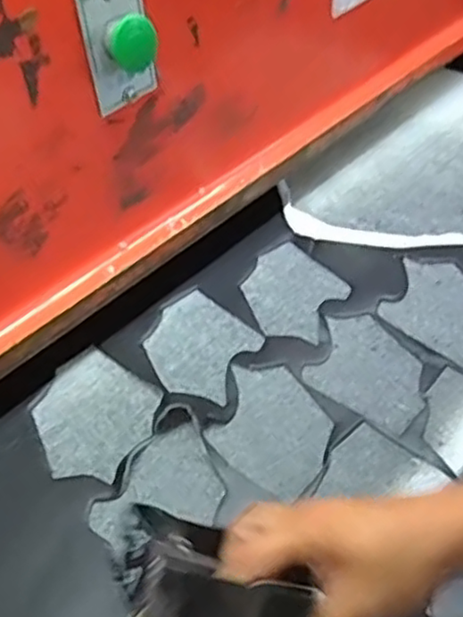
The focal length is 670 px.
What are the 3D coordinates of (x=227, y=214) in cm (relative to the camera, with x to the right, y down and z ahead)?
(-0.3, -9.4, 69.3)

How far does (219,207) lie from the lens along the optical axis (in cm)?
68.4

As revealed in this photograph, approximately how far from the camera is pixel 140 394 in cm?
59.1

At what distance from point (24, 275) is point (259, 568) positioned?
33.4 cm

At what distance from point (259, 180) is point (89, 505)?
0.384 meters

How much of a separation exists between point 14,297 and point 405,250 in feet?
1.298

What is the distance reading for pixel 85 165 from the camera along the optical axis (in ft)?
1.856

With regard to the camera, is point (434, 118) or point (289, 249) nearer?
point (289, 249)

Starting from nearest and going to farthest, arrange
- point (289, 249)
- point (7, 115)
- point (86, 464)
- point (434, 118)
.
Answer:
point (7, 115)
point (86, 464)
point (289, 249)
point (434, 118)

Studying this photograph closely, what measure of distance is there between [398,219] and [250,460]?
35.5 centimetres

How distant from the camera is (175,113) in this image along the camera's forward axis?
1.986 feet

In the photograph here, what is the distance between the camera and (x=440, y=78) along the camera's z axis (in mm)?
934

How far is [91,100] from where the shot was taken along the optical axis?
539 millimetres

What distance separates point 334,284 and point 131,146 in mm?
237

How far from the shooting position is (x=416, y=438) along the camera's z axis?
53.6 centimetres

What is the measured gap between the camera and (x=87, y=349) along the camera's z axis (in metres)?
0.630

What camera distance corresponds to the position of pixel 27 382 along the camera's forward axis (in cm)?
59.3

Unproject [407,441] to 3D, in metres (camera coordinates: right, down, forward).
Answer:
(0.143, 0.109, 0.534)

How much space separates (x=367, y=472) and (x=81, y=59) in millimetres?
383

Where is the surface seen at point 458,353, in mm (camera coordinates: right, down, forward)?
(206, 42, 601)

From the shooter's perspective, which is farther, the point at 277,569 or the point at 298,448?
the point at 298,448

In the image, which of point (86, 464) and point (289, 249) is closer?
point (86, 464)

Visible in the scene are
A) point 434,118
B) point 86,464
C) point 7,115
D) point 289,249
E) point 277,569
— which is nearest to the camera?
point 277,569
